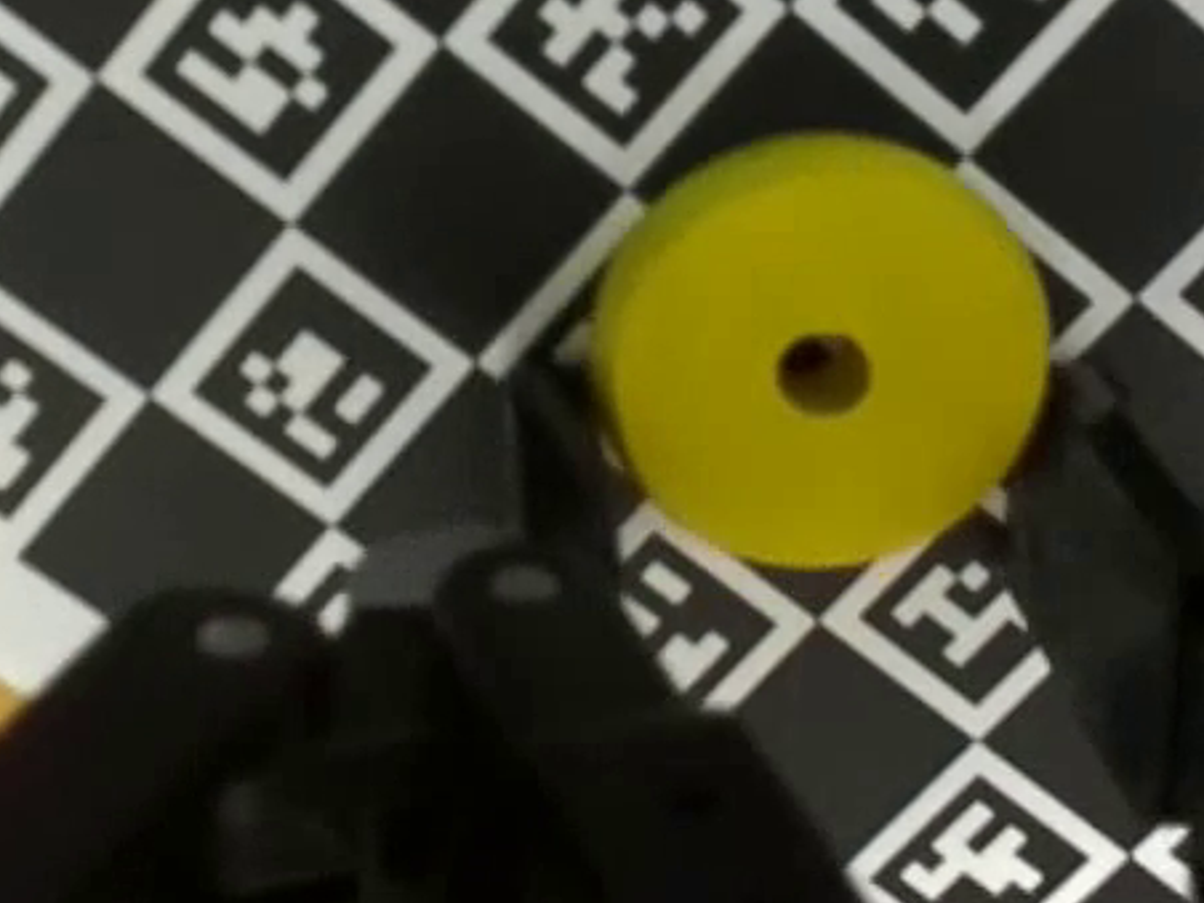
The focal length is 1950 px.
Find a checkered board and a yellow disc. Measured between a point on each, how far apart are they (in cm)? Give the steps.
Checkered board: at (456, 227), depth: about 16.3 cm
Yellow disc: at (749, 334), depth: about 15.7 cm
Offset in the image plane: about 2.5 cm
Depth offset = 16.3 - 15.7 = 0.6 cm
Total distance = sqrt(offset in the image plane^2 + depth offset^2) = sqrt(2.5^2 + 0.6^2) = 2.6 cm
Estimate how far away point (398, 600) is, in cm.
14.3
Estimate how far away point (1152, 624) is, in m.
0.14
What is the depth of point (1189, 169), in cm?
16.2
